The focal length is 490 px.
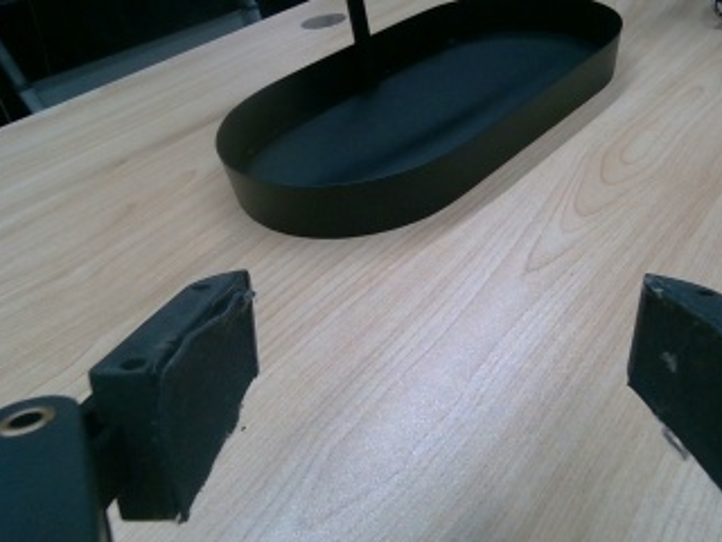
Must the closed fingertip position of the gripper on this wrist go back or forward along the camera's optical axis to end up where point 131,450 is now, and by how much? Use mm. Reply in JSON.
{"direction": "back", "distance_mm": 42}

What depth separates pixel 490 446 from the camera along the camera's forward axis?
0.15 m

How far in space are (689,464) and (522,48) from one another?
1.105 feet

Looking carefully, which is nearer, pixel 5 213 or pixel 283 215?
pixel 283 215

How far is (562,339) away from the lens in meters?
0.17

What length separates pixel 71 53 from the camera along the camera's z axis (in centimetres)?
155.3

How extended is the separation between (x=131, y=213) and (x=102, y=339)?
0.10 metres

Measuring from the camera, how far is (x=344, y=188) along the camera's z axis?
22.4cm

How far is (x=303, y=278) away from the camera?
0.23 metres

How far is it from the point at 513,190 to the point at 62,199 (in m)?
0.28

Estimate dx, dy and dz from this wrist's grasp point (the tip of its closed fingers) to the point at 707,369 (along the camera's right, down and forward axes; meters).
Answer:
(0.035, 0.008, -0.042)

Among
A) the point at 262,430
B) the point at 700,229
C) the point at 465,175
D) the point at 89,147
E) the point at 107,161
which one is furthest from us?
the point at 89,147

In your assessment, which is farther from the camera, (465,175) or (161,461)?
(465,175)

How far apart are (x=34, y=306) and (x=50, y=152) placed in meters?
0.19

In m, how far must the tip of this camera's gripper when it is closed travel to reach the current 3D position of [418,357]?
0.07

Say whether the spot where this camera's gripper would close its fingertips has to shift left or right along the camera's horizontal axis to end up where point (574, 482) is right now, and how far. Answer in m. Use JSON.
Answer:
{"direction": "right", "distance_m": 0.044}

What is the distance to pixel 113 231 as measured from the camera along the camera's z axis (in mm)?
286

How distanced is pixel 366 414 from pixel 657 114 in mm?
246

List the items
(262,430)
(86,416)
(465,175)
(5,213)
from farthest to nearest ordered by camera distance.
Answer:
1. (5,213)
2. (465,175)
3. (262,430)
4. (86,416)

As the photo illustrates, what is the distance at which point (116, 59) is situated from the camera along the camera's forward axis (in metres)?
1.59

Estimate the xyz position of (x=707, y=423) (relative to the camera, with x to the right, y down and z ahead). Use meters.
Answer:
(0.054, 0.024, 0.072)

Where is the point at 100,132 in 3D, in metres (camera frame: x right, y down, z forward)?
(-0.205, -0.110, 0.401)

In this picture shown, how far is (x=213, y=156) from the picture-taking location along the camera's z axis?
0.33 meters

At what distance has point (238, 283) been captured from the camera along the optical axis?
0.306ft

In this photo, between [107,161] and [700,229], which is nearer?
[700,229]

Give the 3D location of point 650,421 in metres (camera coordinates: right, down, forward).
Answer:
(0.090, 0.047, 0.146)

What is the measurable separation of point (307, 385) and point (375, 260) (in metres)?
0.07
